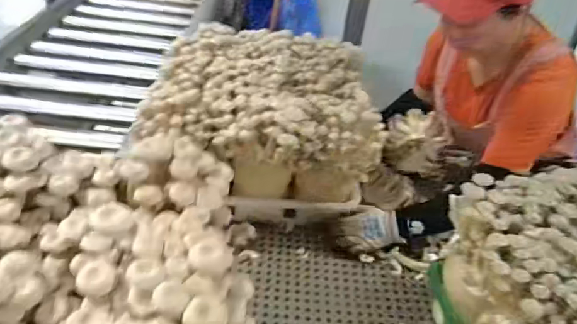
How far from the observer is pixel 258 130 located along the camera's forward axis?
90.0 centimetres

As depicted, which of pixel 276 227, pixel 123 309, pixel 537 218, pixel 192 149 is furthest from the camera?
pixel 276 227

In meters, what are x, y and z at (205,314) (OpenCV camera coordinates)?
(-0.073, 0.133, 0.393)

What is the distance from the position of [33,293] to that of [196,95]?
58.7 cm

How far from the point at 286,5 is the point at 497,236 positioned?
7.308 ft

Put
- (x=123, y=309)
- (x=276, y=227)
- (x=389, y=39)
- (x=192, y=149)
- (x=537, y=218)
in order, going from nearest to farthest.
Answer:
(x=123, y=309)
(x=192, y=149)
(x=537, y=218)
(x=276, y=227)
(x=389, y=39)

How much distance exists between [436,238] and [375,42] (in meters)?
1.071

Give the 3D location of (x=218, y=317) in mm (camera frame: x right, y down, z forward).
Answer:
(-62, 137, 397)

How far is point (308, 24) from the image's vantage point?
259.0 cm

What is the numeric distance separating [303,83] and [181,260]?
2.312 ft

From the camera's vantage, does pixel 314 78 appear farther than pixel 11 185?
Yes

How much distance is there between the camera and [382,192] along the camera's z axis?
1.113 metres

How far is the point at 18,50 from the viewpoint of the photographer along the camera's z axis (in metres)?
1.486

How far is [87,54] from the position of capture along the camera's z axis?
166.2cm

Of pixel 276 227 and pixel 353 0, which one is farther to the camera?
pixel 353 0

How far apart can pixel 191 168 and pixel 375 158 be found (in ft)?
1.644

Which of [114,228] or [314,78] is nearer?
[114,228]

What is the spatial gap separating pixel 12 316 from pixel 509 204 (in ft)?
2.284

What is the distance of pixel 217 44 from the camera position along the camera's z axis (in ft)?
3.814

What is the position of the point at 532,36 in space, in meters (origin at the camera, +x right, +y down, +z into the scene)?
(0.527, -0.272, 0.995)

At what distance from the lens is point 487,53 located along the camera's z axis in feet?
3.585

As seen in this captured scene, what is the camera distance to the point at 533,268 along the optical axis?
0.615m

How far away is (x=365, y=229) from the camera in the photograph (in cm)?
100.4
